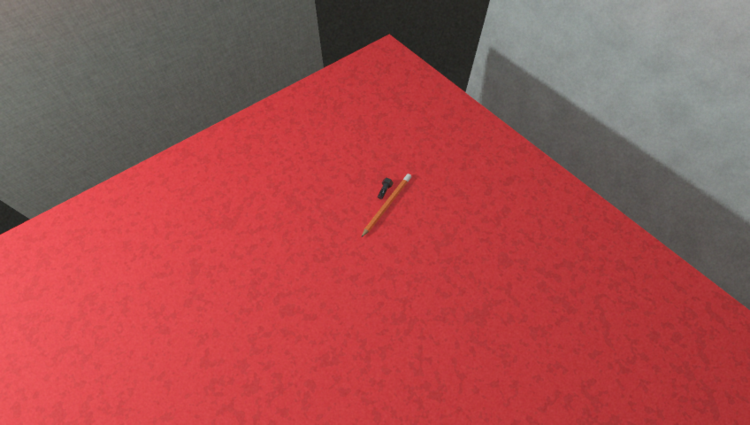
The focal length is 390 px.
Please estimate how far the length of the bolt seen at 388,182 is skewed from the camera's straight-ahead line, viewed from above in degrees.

Approximately 23 deg

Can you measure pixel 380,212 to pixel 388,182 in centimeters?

Approximately 4 cm

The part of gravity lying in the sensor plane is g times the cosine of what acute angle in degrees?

Approximately 60 deg

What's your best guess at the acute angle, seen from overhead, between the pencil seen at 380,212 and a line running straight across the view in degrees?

Approximately 56 deg

